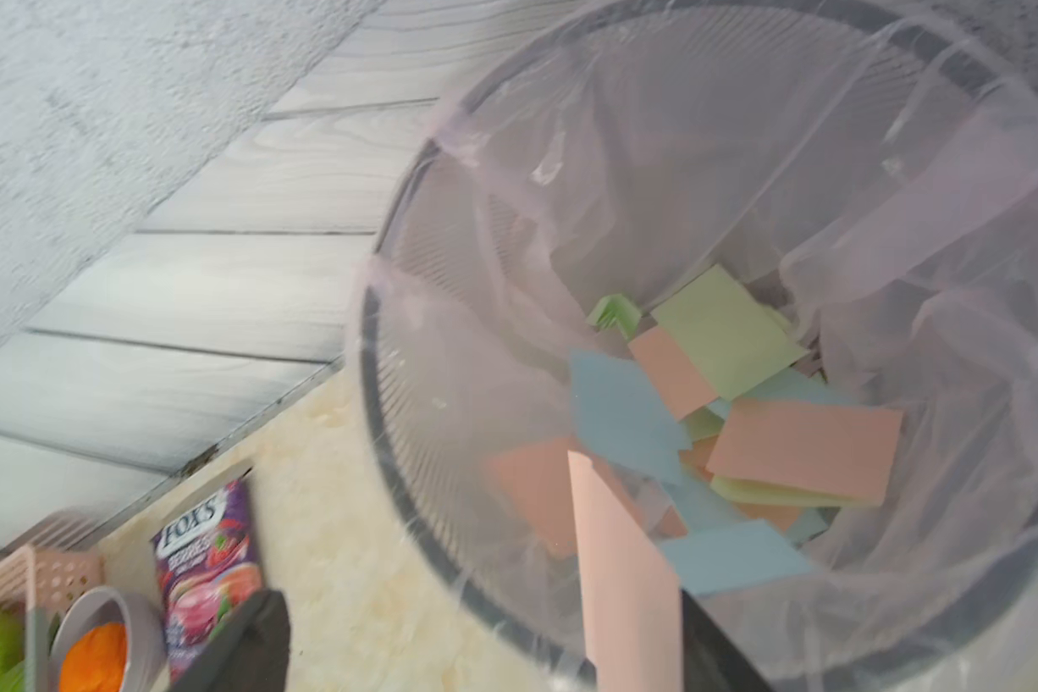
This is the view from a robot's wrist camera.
### If you kept only the pixel columns with index above width / 2, would the part of the waste bin at (797, 137) still be visible?
(a) no
(b) yes
(b)

### Nudging the pink sticky note at (791, 444) so it sits further from the image's vertical centre line means moving it which way, left or right?
(a) right
(b) left
(a)

### Say the pink sticky note at (791, 444) is blown leftward. Does it drift toward the middle or the edge of the image?
(a) the edge
(b) the middle
(b)

